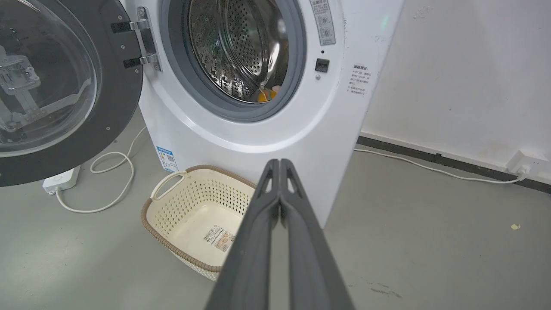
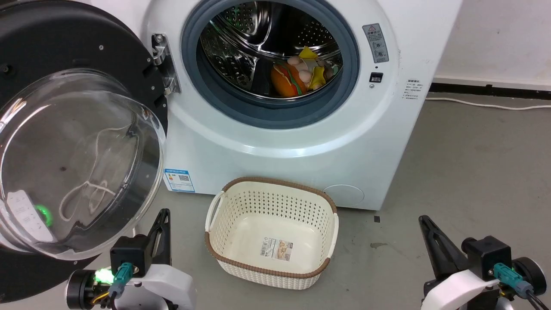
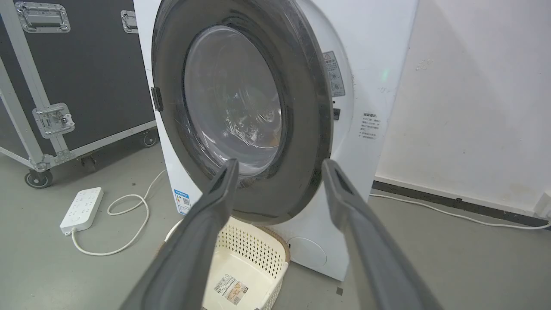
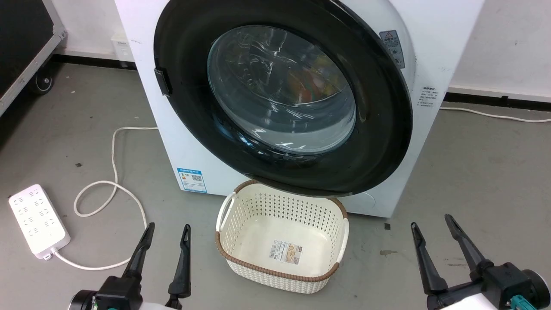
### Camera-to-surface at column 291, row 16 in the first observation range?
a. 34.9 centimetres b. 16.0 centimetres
a

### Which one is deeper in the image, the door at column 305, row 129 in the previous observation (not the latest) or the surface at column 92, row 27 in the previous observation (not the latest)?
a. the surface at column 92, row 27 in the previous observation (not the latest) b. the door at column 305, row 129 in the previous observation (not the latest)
a

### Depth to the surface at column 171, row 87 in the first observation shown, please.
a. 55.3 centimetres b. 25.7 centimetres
a

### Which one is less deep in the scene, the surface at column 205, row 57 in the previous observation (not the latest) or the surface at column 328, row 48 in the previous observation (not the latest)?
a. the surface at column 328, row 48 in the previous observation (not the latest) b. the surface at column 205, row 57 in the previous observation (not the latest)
a

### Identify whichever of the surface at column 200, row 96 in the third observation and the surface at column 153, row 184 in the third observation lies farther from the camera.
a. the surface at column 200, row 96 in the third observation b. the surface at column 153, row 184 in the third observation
b

